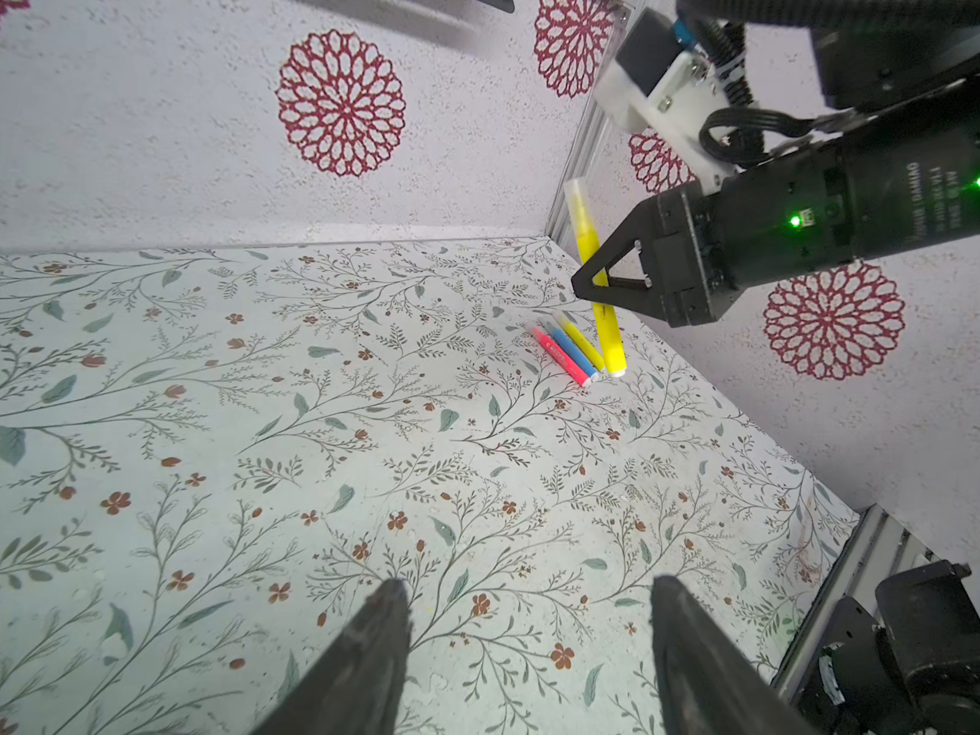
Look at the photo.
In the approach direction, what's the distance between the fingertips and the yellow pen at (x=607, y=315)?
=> 22.4 centimetres
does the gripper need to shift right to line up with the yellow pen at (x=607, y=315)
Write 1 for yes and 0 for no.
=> 1
